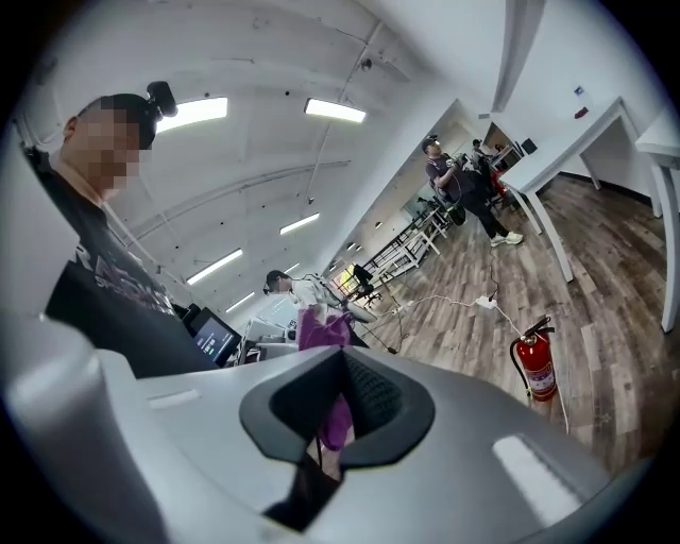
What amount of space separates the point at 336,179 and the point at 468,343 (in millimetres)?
4734

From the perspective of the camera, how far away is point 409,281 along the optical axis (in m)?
3.670

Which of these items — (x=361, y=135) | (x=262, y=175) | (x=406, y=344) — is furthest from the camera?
(x=361, y=135)

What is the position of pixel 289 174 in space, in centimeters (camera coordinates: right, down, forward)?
(-111.5, -195.1, 296.4)

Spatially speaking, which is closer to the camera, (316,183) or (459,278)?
(459,278)

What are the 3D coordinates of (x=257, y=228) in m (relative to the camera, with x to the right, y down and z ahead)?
(-2.330, -1.087, 4.007)

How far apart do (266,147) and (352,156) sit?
2.531 m

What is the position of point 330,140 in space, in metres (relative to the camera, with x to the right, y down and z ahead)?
(-0.266, -2.744, 2.904)

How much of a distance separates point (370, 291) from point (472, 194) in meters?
3.272

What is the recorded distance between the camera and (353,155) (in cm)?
383.1

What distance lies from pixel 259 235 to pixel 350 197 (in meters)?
2.915

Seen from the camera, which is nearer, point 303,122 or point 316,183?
point 303,122

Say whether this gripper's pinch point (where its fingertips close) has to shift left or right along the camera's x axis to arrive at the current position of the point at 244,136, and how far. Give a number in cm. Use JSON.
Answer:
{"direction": "left", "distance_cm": 140.0}

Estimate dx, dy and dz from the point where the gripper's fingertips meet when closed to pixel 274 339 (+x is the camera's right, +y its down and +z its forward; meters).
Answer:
(-0.099, 0.056, 0.120)

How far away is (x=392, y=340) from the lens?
6.550 ft

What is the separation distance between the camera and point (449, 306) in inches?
64.18

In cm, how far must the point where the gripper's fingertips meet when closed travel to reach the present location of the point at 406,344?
190.8

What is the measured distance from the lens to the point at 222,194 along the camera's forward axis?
2.135 metres

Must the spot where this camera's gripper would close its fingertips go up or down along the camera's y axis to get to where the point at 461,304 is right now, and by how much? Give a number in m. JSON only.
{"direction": "down", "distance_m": 0.330}

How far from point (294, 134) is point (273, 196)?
1.544 m

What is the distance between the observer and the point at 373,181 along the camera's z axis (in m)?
3.926

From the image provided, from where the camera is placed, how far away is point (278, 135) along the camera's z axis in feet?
6.793

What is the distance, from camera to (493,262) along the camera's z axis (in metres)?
1.516

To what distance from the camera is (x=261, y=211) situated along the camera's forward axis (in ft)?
11.738

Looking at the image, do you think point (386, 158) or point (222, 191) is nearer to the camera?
point (222, 191)

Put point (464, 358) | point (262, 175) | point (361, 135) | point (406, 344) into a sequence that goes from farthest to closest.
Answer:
point (361, 135) → point (262, 175) → point (406, 344) → point (464, 358)

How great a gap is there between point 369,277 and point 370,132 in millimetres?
3726
